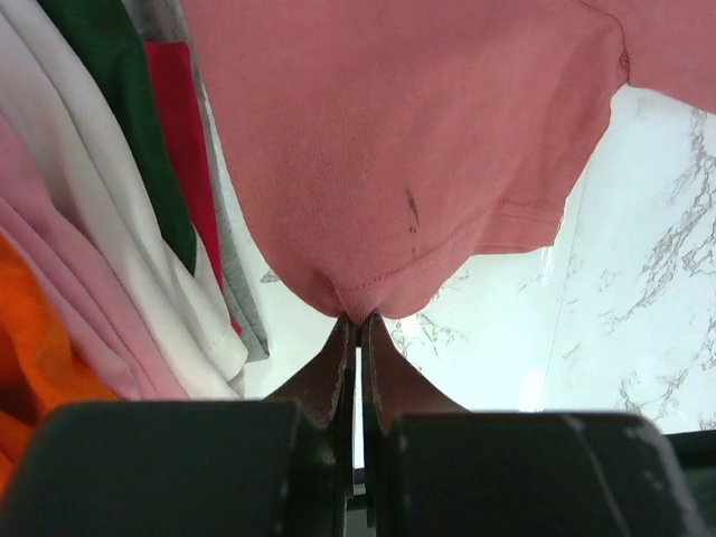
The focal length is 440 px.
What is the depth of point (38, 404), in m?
0.121
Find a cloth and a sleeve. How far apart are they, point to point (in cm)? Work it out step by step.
Cloth: pixel (60, 116), depth ≈ 13.2 cm
Sleeve: pixel (669, 34), depth ≈ 20.8 cm
Offset across the image ≈ 24.7 cm
Depth offset = 20.8 − 13.2 = 7.6 cm
Distance = √(offset across the image² + depth offset²) = √(24.7² + 7.6²) = 25.8 cm
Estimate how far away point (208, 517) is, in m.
0.029
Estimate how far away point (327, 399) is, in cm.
7.9
